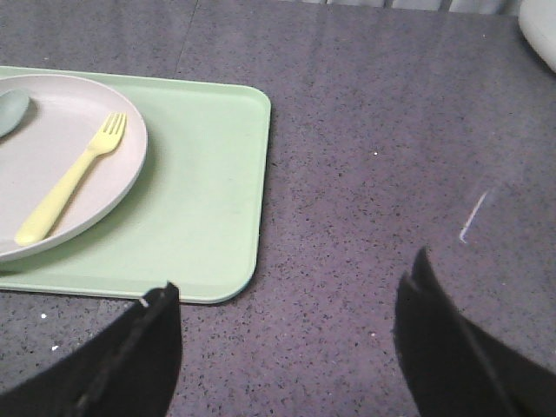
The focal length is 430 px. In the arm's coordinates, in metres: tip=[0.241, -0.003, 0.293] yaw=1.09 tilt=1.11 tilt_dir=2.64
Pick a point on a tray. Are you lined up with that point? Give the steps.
Tray: pixel (184, 228)
Where the gripper would land if it went straight down: below the picture
Gap right in the picture ≈ -0.074 m
Gap up in the picture ≈ 0.170 m
Picture right, in the arm's axes = (cos(yaw), sin(yaw)) = (cos(1.09), sin(1.09)) = (0.462, 0.887)
Picture up, in the arm's axes = (-sin(yaw), cos(yaw)) = (-0.887, 0.462)
Move = gap right * picture right + gap up * picture up = -0.074 * (0.462, 0.887) + 0.170 * (-0.887, 0.462) = (-0.185, 0.013) m
Target = tip + move = (0.241, -0.003) + (-0.185, 0.013) = (0.056, 0.010) m
Length of the move = sqrt((-0.185)^2 + 0.013^2) = 0.185 m
Lined up (within 0.02 m)? 0.185 >= 0.02, so no
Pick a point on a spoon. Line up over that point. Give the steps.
Spoon: pixel (14, 100)
Where the gripper would land if it went straight down: below the picture
Gap right in the picture ≈ -0.252 m
Gap up in the picture ≈ 0.302 m
Picture right, in the arm's axes = (cos(yaw), sin(yaw)) = (cos(1.09), sin(1.09)) = (0.462, 0.887)
Picture up, in the arm's axes = (-sin(yaw), cos(yaw)) = (-0.887, 0.462)
Move = gap right * picture right + gap up * picture up = -0.252 * (0.462, 0.887) + 0.302 * (-0.887, 0.462) = (-0.384, -0.084) m
Target = tip + move = (0.241, -0.003) + (-0.384, -0.084) = (-0.143, -0.087) m
Length of the move = sqrt((-0.384)^2 + (-0.084)^2) = 0.393 m
Lined up before moving (within 0.02 m)? 0.393 >= 0.02, so no
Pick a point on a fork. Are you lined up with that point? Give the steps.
Fork: pixel (36, 228)
Where the gripper would land if it went straight down: below the picture
Gap right in the picture ≈ -0.187 m
Gap up in the picture ≈ 0.160 m
Picture right, in the arm's axes = (cos(yaw), sin(yaw)) = (cos(1.09), sin(1.09)) = (0.462, 0.887)
Picture up, in the arm's axes = (-sin(yaw), cos(yaw)) = (-0.887, 0.462)
Move = gap right * picture right + gap up * picture up = -0.187 * (0.462, 0.887) + 0.160 * (-0.887, 0.462) = (-0.228, -0.092) m
Target = tip + move = (0.241, -0.003) + (-0.228, -0.092) = (0.013, -0.095) m
Length of the move = sqrt((-0.228)^2 + (-0.092)^2) = 0.246 m
Lined up (within 0.02 m)? 0.246 >= 0.02, so no
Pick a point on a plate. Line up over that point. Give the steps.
Plate: pixel (70, 106)
Where the gripper would land if it went straight down: below the picture
Gap right in the picture ≈ -0.208 m
Gap up in the picture ≈ 0.316 m
Picture right, in the arm's axes = (cos(yaw), sin(yaw)) = (cos(1.09), sin(1.09)) = (0.462, 0.887)
Picture up, in the arm's axes = (-sin(yaw), cos(yaw)) = (-0.887, 0.462)
Move = gap right * picture right + gap up * picture up = -0.208 * (0.462, 0.887) + 0.316 * (-0.887, 0.462) = (-0.376, -0.039) m
Target = tip + move = (0.241, -0.003) + (-0.376, -0.039) = (-0.135, -0.042) m
Length of the move = sqrt((-0.376)^2 + (-0.039)^2) = 0.378 m
Lined up before moving (within 0.02 m)? 0.378 >= 0.02, so no
